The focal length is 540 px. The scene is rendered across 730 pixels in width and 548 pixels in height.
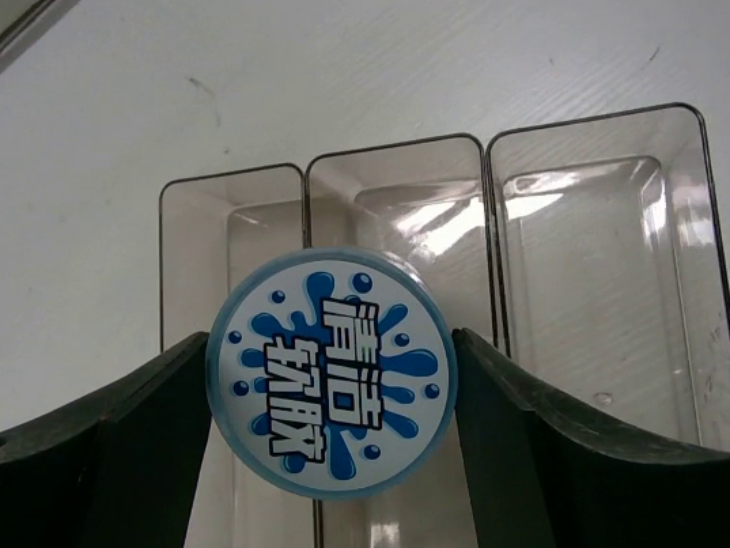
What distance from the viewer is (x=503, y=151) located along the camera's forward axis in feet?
0.903

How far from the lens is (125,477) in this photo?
0.086m

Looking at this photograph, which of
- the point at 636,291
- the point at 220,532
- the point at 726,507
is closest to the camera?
the point at 726,507

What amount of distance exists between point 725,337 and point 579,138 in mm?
112

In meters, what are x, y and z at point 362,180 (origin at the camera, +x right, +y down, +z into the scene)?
(-0.002, -0.052, 0.297)

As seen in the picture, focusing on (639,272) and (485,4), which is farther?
(485,4)

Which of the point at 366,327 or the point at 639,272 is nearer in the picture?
the point at 366,327

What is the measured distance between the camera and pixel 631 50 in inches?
10.41

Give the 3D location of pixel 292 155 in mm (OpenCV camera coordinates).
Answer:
(-42, -69, 313)

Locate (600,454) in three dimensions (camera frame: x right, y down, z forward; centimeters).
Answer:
(2.8, 2.2, 6.4)

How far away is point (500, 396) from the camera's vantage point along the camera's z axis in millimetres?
97

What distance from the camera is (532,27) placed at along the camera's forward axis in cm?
28.0

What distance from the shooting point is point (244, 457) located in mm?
134

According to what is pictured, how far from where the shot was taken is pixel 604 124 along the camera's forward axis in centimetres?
26.3

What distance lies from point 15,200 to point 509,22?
352mm

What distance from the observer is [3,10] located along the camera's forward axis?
1.325ft

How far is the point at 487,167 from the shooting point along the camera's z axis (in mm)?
277

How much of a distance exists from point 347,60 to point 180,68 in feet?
0.385

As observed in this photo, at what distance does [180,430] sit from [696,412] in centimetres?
22.7

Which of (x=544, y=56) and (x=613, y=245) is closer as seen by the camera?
(x=613, y=245)

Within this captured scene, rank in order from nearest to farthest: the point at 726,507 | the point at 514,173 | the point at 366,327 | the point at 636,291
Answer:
the point at 726,507
the point at 366,327
the point at 636,291
the point at 514,173

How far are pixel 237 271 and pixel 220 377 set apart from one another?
0.188 m

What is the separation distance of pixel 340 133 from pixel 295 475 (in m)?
0.216
